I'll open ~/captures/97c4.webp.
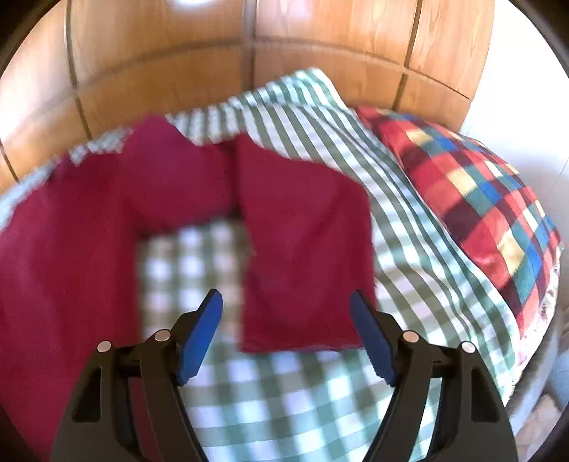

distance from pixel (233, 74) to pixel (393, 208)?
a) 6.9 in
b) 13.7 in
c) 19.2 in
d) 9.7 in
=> b
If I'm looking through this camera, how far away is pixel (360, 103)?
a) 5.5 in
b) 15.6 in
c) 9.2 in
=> b
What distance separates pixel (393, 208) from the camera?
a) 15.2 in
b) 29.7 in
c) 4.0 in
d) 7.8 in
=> d
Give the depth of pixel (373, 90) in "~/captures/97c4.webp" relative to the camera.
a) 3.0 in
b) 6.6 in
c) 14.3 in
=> c
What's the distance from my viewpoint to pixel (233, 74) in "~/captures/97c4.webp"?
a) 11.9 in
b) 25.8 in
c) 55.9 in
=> a
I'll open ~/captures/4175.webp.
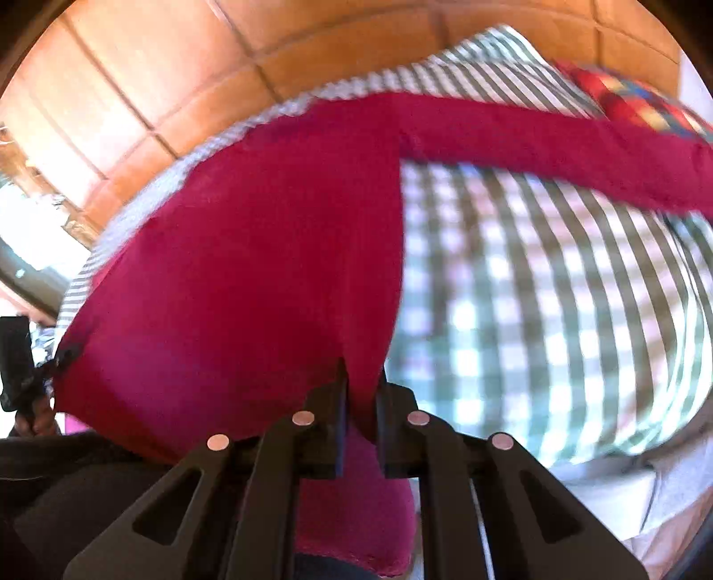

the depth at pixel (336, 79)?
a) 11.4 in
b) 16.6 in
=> b
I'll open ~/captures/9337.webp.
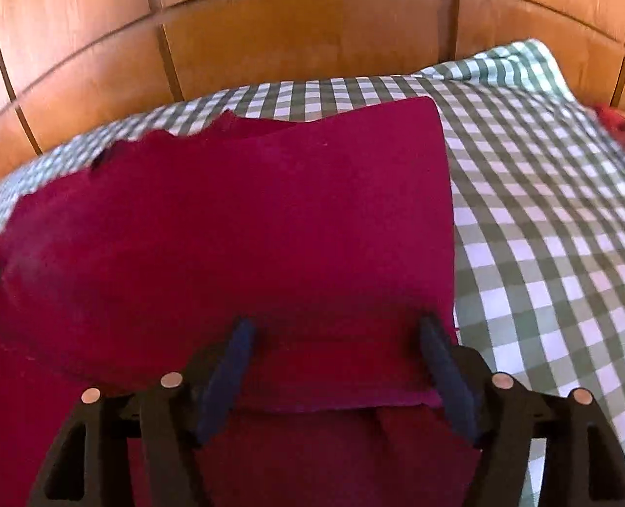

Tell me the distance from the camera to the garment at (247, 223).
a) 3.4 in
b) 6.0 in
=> b
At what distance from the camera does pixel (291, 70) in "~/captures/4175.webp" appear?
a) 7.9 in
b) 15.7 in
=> b
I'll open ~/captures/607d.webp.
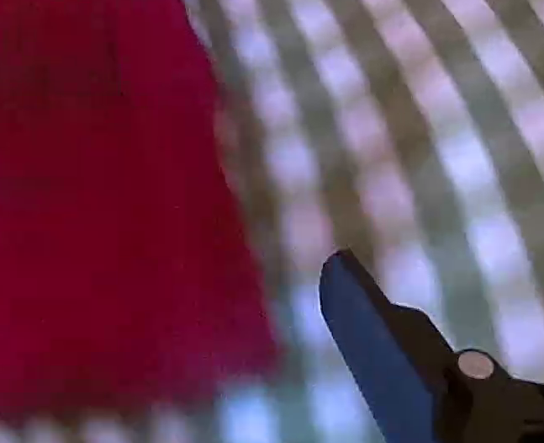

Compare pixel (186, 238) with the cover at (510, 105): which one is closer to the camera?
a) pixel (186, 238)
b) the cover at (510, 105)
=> b
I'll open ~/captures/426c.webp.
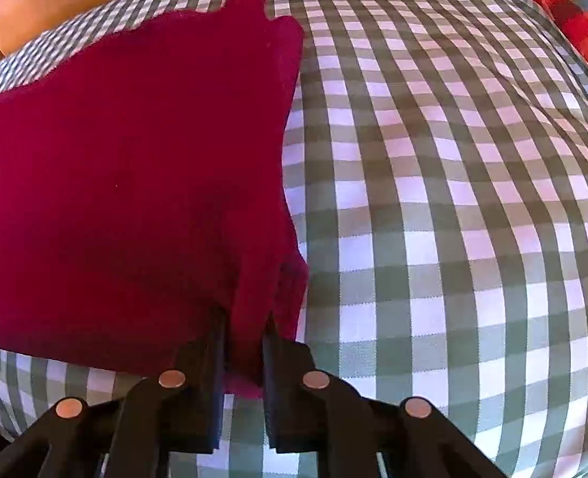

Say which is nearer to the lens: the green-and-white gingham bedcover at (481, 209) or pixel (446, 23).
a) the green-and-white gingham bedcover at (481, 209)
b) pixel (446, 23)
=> a
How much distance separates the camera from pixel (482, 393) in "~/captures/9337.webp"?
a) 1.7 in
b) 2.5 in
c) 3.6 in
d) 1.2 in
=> b
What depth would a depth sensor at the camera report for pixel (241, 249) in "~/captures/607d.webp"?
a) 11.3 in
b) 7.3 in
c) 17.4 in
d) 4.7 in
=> b
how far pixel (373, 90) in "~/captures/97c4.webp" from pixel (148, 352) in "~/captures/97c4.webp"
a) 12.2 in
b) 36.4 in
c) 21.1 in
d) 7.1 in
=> c
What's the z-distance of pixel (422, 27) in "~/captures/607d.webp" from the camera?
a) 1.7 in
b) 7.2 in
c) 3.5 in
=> b
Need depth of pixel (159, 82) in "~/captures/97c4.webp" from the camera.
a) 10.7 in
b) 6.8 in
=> a
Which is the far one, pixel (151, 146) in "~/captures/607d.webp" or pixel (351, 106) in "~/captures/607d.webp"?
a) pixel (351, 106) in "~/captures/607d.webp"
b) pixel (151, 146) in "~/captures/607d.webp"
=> b
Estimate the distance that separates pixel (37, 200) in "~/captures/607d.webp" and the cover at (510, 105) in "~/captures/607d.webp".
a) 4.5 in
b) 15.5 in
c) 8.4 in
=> c
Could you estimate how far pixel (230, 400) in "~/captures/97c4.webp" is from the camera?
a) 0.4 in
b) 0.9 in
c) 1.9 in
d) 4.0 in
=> d
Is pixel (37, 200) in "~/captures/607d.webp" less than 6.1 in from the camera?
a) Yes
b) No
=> b
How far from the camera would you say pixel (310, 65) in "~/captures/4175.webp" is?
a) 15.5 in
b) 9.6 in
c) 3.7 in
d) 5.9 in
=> a
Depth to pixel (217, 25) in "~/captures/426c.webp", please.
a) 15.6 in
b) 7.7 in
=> b
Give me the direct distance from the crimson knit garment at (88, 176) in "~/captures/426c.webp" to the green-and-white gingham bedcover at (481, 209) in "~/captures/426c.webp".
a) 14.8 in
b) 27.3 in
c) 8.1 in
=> c
